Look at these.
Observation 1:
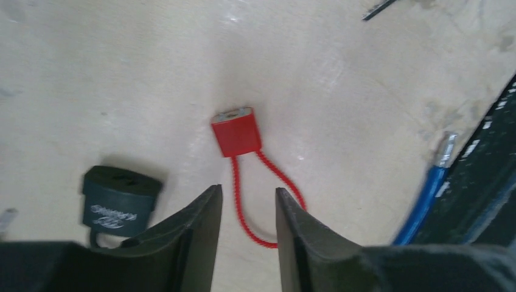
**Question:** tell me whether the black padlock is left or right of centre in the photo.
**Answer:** left

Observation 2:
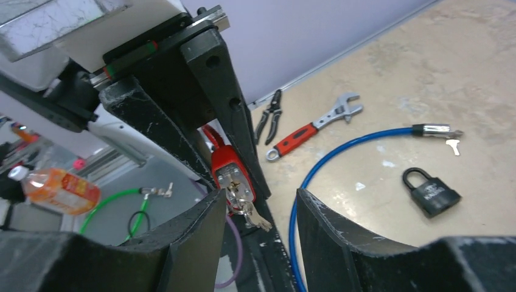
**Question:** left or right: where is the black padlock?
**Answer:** right

